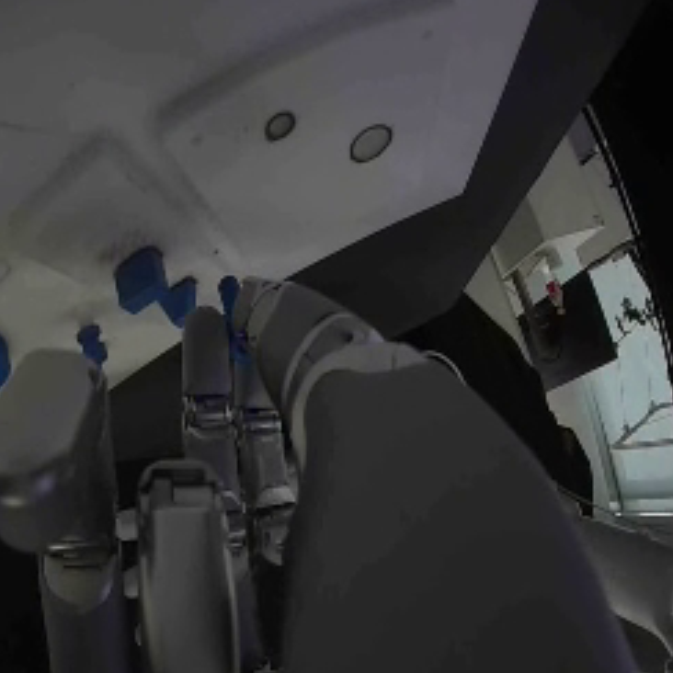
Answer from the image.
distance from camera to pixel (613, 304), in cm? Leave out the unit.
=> 268
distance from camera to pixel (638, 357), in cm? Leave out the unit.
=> 270
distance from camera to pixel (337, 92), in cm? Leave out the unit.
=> 14
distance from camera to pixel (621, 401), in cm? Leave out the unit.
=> 293
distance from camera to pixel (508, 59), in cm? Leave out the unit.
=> 16
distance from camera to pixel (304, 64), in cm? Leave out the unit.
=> 12
